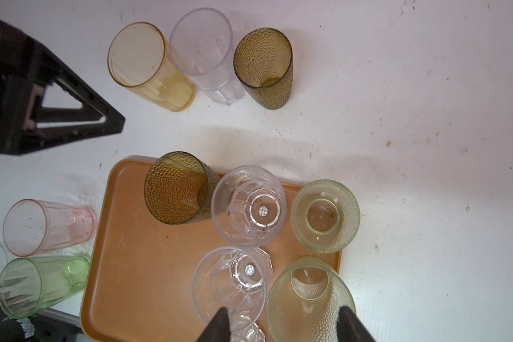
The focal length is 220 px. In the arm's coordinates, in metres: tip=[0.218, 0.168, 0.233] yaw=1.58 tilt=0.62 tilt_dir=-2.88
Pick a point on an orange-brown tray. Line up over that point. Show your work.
Orange-brown tray: at (137, 315)
Going straight down, the gripper lands at: (297, 270)
Gap right in the image ≈ -0.257 m
Gap up in the image ≈ -0.091 m
Image right, in the arm's axes = (cos(yaw), sin(yaw)) = (cos(1.58), sin(1.58)) = (-0.009, 1.000)
Image up, in the arm's axes = (-sin(yaw), cos(yaw)) = (-1.000, -0.009)
Move = gap right * image right + gap up * image up = -0.257 * (-0.009, 1.000) + (-0.091) * (-1.000, -0.009) = (0.093, -0.256) m
Target = tip + move = (0.218, 0.168) + (0.093, -0.256) = (0.311, -0.088) m
Length of the move = sqrt(0.093^2 + (-0.256)^2) = 0.272 m
Lined up before the move (within 0.02 m)? 0.272 >= 0.02, so no
